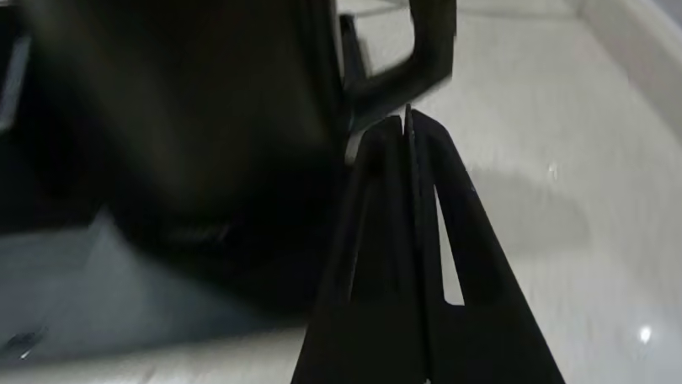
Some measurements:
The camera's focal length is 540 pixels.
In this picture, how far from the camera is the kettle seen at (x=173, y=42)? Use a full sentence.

From the viewpoint of this photo, the kettle seen at (x=173, y=42) is 185 millimetres away.

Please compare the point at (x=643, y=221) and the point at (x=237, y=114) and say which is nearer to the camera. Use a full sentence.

Of the point at (x=643, y=221) and the point at (x=237, y=114), the camera is closer to the point at (x=237, y=114).

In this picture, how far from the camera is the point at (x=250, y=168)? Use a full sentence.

The camera sees the point at (x=250, y=168) at a depth of 246 millimetres.

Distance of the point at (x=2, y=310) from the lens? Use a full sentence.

The range from the camera to the point at (x=2, y=310) is 278 millimetres.

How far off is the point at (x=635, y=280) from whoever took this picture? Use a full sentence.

From the viewpoint of this photo, the point at (x=635, y=280) is 280 millimetres away.

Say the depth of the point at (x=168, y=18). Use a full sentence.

Measured from the camera, the point at (x=168, y=18) is 178 millimetres away.

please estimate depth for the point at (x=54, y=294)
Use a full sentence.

Judging by eye, the point at (x=54, y=294) is 282 millimetres from the camera.

